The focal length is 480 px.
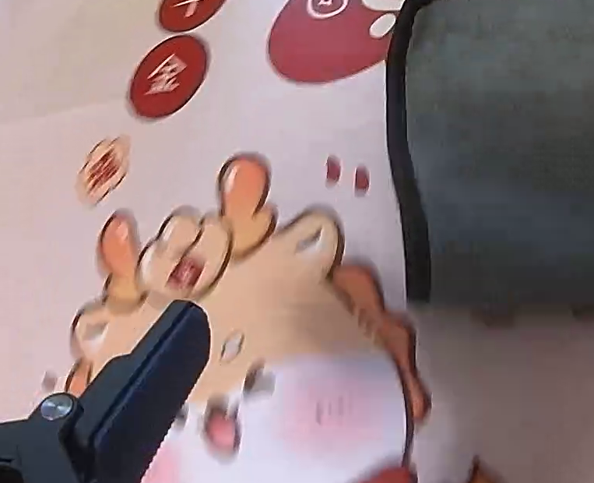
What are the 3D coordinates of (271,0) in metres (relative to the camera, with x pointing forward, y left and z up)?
(0.278, 0.022, 0.150)

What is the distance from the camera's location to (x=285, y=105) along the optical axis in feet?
0.801

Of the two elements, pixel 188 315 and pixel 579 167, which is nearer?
pixel 188 315

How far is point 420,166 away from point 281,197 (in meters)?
0.070

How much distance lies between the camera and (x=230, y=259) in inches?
8.75

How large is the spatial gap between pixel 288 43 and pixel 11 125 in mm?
220

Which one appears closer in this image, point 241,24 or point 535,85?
point 535,85

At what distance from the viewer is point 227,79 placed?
0.262 m

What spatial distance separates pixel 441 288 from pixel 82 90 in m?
0.265

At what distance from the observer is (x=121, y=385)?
87 millimetres

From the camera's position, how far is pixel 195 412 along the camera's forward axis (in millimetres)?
203

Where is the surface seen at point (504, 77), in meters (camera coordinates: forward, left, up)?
(0.204, -0.098, 0.078)

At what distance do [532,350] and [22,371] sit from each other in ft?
0.852

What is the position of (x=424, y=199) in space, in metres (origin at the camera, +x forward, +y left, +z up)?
(0.175, -0.048, 0.015)

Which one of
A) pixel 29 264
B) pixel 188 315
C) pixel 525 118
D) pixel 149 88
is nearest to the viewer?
pixel 188 315

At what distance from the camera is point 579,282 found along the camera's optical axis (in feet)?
0.522

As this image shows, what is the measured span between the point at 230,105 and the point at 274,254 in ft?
0.297

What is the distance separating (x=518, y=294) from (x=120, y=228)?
196 mm

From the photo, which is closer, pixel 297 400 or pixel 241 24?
pixel 297 400

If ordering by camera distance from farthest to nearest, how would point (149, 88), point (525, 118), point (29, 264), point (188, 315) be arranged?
point (149, 88) → point (29, 264) → point (525, 118) → point (188, 315)

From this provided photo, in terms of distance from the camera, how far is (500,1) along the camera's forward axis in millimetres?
225

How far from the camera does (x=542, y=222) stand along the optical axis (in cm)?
16.6

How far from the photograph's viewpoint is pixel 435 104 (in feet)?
0.673
